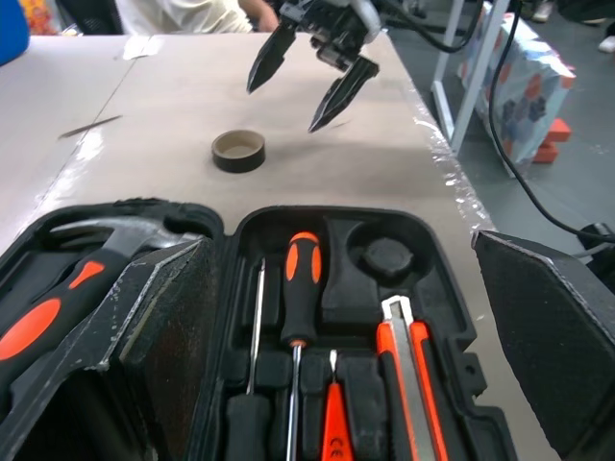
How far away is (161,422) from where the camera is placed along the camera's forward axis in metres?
0.061

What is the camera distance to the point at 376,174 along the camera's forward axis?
34.6 cm

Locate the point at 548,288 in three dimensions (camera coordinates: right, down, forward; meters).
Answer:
(0.044, 0.010, 0.069)

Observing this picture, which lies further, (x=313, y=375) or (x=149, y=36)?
(x=149, y=36)

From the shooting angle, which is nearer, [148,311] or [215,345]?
[148,311]

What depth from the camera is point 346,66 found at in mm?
343

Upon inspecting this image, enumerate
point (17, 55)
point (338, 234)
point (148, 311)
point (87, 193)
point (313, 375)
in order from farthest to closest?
point (17, 55)
point (87, 193)
point (338, 234)
point (313, 375)
point (148, 311)

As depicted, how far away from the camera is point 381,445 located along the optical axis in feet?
0.567

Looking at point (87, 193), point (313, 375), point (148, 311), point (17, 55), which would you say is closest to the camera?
point (148, 311)

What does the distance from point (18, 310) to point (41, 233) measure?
0.200 feet

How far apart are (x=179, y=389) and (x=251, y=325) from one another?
0.151 m

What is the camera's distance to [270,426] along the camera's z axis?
0.583 ft

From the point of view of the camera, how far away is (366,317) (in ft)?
0.727

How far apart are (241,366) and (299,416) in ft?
0.126

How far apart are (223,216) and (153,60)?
0.348 metres

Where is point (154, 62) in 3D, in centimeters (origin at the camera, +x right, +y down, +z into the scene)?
(-21.2, -23.3, 51.9)

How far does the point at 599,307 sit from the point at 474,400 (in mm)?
150

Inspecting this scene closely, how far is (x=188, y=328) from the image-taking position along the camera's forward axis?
0.073m

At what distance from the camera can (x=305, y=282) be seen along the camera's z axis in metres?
0.230

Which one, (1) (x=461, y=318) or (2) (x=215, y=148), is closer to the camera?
(1) (x=461, y=318)

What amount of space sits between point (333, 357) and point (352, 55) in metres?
0.259

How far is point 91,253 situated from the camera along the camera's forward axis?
0.798ft

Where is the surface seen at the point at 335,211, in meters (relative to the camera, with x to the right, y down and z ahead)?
(0.019, -0.014, 0.267)
